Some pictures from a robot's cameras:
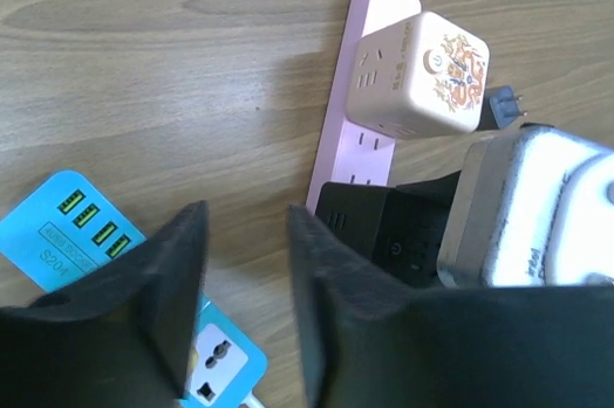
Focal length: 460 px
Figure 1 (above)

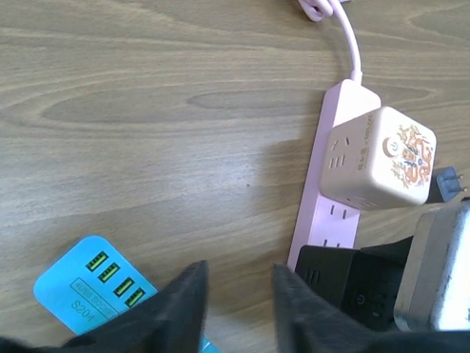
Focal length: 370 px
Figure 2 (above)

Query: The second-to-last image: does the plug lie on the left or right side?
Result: Right
